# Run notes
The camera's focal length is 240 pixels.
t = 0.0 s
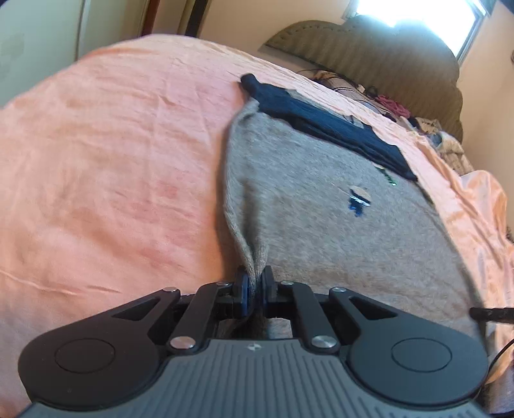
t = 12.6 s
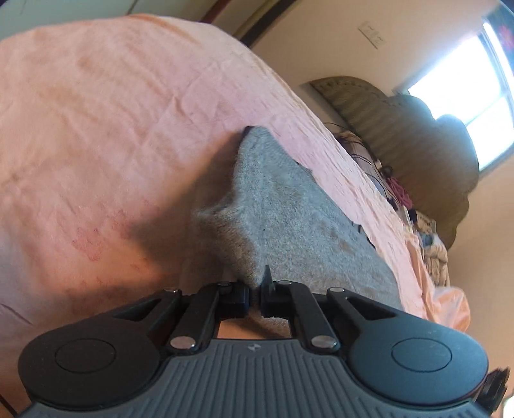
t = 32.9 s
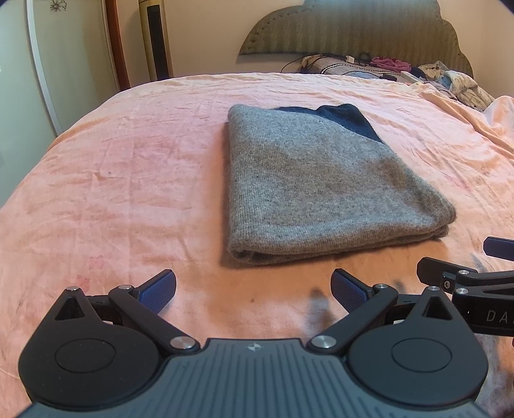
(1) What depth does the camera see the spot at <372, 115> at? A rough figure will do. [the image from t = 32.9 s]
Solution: Measured from the camera, the spot at <372, 115> is 0.39 m away.
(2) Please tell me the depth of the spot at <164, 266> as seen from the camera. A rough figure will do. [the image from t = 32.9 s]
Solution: In camera coordinates, the spot at <164, 266> has a depth of 0.18 m.
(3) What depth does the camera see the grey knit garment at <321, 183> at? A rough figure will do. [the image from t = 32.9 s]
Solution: The distance from the camera to the grey knit garment at <321, 183> comes out to 0.20 m.
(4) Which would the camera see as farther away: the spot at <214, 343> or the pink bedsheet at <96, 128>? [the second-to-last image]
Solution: Measured from the camera, the farther of the spot at <214, 343> and the pink bedsheet at <96, 128> is the pink bedsheet at <96, 128>.
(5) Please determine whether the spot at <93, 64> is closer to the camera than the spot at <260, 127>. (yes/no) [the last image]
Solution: No
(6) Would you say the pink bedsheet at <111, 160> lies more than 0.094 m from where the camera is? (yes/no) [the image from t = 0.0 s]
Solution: Yes
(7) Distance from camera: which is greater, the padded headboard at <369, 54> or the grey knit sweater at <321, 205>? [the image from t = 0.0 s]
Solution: When the padded headboard at <369, 54> and the grey knit sweater at <321, 205> are compared by camera distance, the farther is the padded headboard.
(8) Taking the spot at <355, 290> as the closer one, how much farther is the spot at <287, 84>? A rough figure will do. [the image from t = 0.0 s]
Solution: The difference in camera distance, the spot at <287, 84> minus the spot at <355, 290>, is 0.36 m.
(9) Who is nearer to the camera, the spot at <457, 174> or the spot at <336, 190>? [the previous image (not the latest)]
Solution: Of the two, the spot at <457, 174> and the spot at <336, 190>, the one nearest the camera is the spot at <336, 190>.
